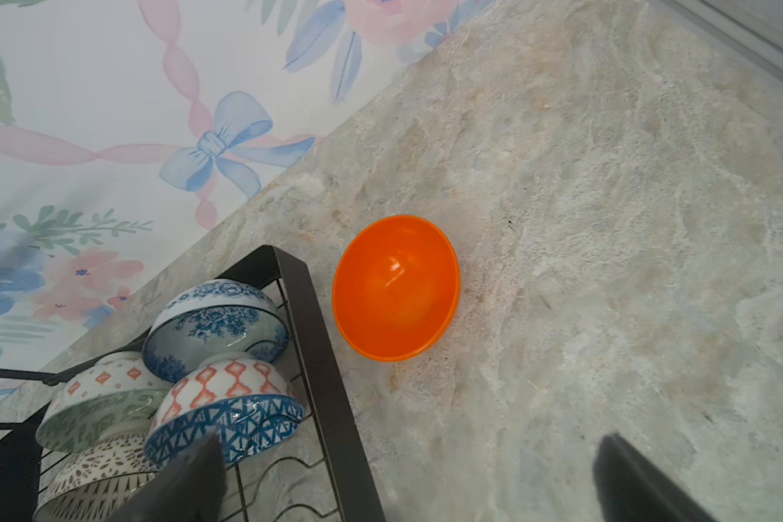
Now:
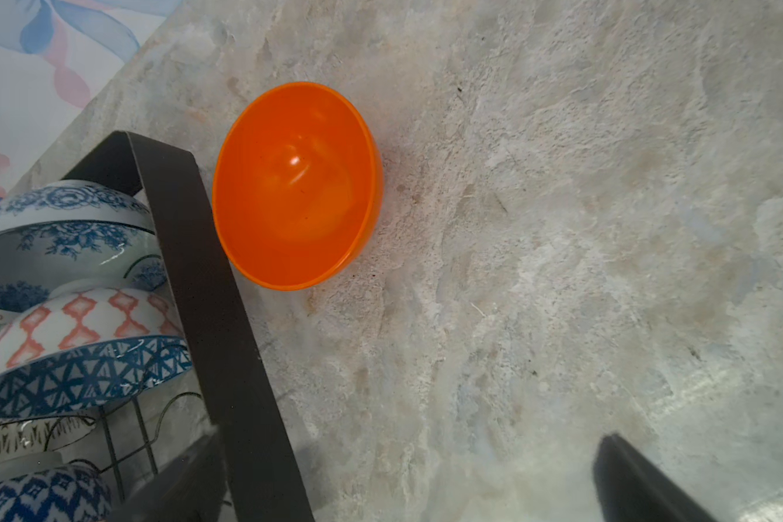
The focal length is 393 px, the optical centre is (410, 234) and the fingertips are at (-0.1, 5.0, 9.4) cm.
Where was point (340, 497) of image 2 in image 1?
out of view
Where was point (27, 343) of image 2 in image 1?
[203, 391]
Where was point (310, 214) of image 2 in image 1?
[402, 307]
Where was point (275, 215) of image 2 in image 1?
[378, 306]
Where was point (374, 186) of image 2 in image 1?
[457, 286]
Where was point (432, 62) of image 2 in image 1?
[488, 203]
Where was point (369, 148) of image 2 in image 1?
[454, 259]
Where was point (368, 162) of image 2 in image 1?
[452, 269]
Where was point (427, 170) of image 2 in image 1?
[487, 278]
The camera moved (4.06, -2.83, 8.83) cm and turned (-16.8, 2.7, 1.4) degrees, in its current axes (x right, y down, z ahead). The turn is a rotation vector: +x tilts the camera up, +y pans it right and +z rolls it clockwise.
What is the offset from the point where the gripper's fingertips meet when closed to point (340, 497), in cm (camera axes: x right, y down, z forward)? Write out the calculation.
Same point in image 1: out of view, so can't triangulate
Depth ~ 25.9 cm
Right of the camera ~ -4.5 cm
Down from the camera ~ 16.3 cm
From the fingertips = (right, down, depth) - fingertips = (-4.5, 16.3, 25.9) - (-0.1, 5.0, 9.4) = (-4.4, 11.3, 16.5) cm
Is that point where the fingertips would close? no
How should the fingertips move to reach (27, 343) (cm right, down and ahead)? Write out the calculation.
Same point in image 1: (203, 391)
Lens distortion: small
Corrected for the turn = (203, 391) rotated by (16.8, -2.7, -1.4) degrees = (197, 275)
Shift in x = 197 - 27 = 170 px
Pixels from centre = 197 - 410 = -213 px
Depth = (focal length * move right - pixels from centre * move ahead) / shift = (393 * 4.06 - (-213) * 8.83) / 170 = (1595.58 - (-1880.79)) / 170 = 3476.37 / 170 = 20.4 cm
Right of the camera ~ -19.9 cm
Down from the camera ~ 5.3 cm
From the fingertips = (right, down, depth) - fingertips = (-19.9, 5.3, 20.4) - (-0.1, 5.0, 9.4) = (-19.8, 0.3, 11.0) cm
Is that point where the fingertips would close? no
